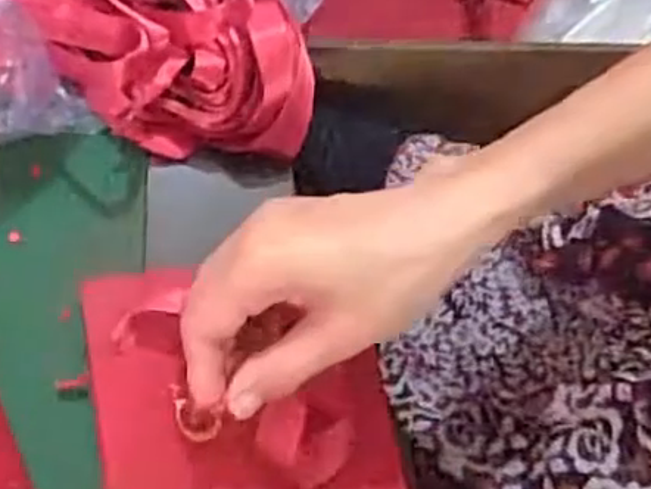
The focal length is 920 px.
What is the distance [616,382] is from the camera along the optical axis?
48.9 cm

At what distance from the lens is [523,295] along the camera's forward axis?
56.2cm

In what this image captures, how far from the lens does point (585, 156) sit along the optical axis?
40.3cm

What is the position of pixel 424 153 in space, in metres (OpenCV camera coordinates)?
(0.061, -0.059, 0.607)

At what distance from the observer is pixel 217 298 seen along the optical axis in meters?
0.376

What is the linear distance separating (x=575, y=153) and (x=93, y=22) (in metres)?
0.230

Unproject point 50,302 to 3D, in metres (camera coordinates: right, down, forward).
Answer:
(-0.139, 0.030, 0.455)

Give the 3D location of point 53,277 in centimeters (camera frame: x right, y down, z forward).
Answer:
(-13.8, 1.7, 45.7)

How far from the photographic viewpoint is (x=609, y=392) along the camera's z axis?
489mm

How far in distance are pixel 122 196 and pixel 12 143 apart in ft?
0.212

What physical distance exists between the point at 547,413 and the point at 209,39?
260 millimetres

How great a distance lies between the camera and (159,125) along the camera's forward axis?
1.540ft

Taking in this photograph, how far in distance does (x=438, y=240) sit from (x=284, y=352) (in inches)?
3.01

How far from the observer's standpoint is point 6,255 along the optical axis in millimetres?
451

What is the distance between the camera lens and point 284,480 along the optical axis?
43.5 cm

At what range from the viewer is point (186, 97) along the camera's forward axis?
464 mm
